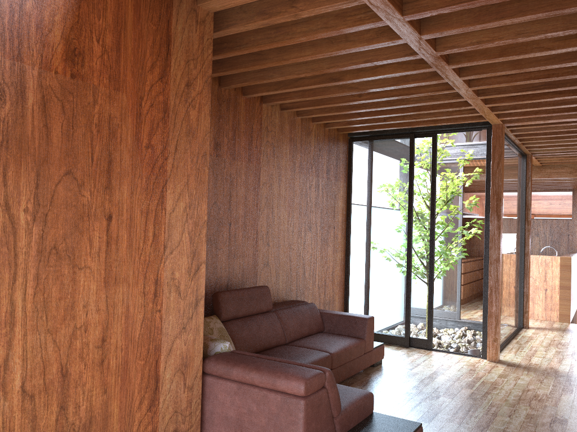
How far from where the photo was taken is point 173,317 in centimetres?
230

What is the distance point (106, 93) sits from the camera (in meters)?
1.98

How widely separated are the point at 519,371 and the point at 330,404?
2782mm

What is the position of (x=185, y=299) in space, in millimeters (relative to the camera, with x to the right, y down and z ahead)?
(-529, 383, 2367)

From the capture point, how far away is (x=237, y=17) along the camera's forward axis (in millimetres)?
2668

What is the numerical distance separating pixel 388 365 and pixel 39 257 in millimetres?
3518

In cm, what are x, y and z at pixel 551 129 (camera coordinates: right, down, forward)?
(258, -90, 505)

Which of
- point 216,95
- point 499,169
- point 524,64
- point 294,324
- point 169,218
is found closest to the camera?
point 169,218

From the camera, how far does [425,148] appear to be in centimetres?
530

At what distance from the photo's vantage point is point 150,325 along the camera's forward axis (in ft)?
7.18

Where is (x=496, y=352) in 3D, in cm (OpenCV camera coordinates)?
(192, 128, 478)

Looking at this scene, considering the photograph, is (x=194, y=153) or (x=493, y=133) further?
(x=493, y=133)

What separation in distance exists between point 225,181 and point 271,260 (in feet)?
3.00

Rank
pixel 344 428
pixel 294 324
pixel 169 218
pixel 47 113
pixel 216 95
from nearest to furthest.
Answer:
pixel 47 113 → pixel 169 218 → pixel 344 428 → pixel 216 95 → pixel 294 324

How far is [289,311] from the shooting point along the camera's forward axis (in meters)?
4.17

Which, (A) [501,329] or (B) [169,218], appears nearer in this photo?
(B) [169,218]

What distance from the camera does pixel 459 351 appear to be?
5.54 meters

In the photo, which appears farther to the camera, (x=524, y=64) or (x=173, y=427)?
(x=524, y=64)

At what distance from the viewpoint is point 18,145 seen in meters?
1.69

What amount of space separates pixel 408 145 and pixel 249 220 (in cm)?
213

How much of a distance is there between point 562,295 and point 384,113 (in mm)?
4388

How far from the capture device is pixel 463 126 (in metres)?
5.01

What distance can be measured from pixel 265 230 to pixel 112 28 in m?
2.55
